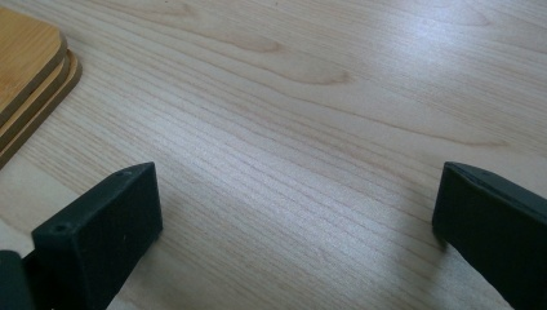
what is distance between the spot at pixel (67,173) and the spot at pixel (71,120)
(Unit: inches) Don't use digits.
one inch
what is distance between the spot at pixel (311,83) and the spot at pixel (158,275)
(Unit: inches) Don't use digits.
four inches
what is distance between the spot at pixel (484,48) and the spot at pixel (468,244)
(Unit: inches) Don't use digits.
four inches
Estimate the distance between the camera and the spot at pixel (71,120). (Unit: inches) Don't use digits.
four inches
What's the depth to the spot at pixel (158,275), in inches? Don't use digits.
four inches
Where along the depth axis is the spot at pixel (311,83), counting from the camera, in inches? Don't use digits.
five inches
